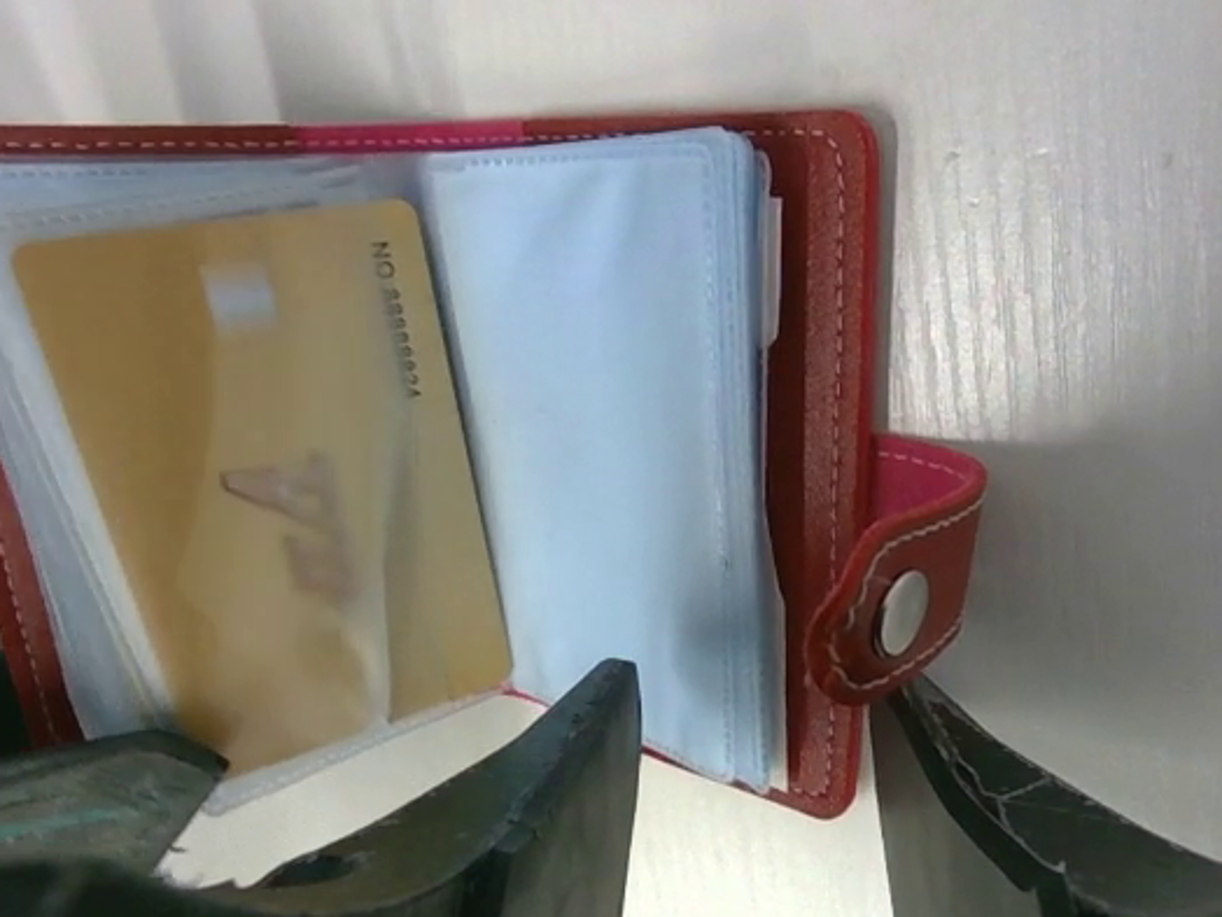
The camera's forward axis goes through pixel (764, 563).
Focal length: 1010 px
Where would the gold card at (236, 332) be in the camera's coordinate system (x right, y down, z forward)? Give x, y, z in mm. [-76, -33, 144]
